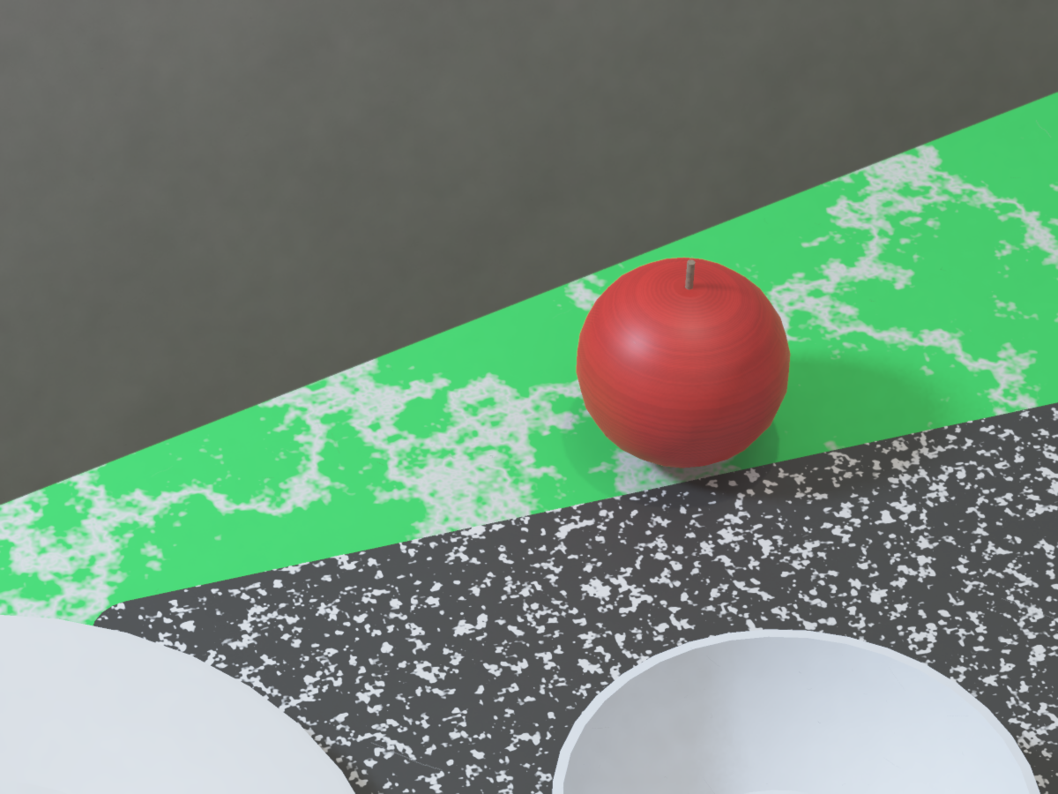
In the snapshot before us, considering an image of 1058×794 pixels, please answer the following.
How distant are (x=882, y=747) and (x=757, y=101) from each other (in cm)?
77.4

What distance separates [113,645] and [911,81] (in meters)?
0.868

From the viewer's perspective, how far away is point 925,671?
0.996 m

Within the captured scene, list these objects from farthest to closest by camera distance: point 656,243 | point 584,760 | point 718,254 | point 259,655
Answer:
point 656,243, point 718,254, point 259,655, point 584,760

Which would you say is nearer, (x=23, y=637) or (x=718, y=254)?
(x=23, y=637)

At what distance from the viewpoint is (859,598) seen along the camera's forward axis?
1073 millimetres

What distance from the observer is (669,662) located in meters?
0.997

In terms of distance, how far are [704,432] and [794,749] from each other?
119mm

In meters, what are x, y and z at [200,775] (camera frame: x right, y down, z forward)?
(-0.095, 0.109, 0.995)

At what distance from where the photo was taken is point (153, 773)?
997 millimetres

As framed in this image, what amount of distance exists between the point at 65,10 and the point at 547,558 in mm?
470

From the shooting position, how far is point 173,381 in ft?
5.308

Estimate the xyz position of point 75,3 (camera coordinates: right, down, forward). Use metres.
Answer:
(-0.191, -0.166, 1.450)

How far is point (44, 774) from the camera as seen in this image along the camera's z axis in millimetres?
1001

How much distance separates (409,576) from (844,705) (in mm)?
150

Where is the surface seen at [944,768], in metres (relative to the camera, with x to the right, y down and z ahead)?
(0.120, 0.107, 0.992)

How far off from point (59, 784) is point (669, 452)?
0.223m

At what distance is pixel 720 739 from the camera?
1.006 metres

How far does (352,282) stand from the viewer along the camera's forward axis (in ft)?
5.402

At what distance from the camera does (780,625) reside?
3.489 ft

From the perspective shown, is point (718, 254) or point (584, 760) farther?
point (718, 254)

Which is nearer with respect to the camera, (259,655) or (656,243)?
(259,655)

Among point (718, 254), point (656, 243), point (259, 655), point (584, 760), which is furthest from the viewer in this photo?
point (656, 243)
